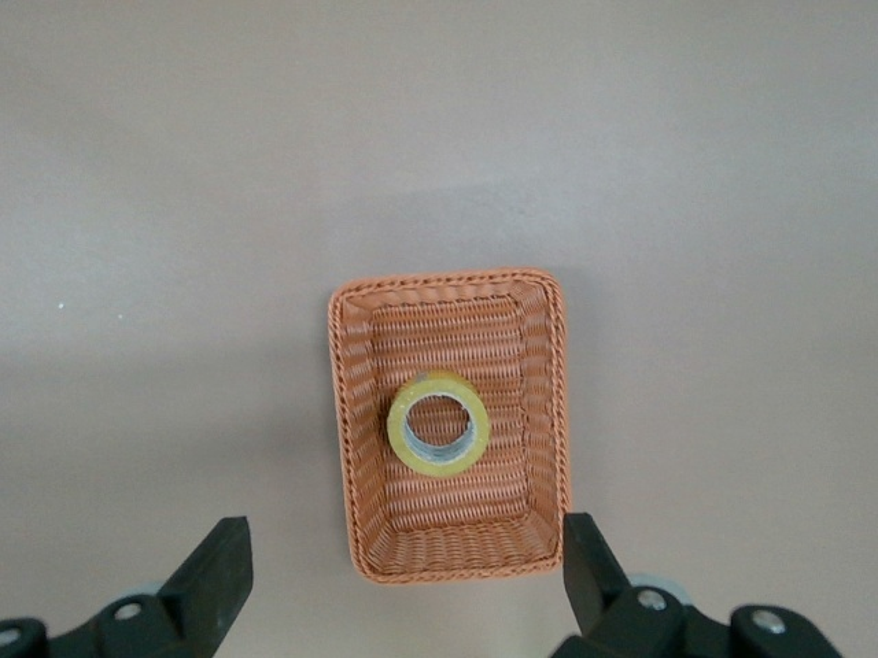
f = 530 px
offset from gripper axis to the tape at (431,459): 3 millimeters to the right; 133 millimeters down
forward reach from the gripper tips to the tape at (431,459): 417 millimeters
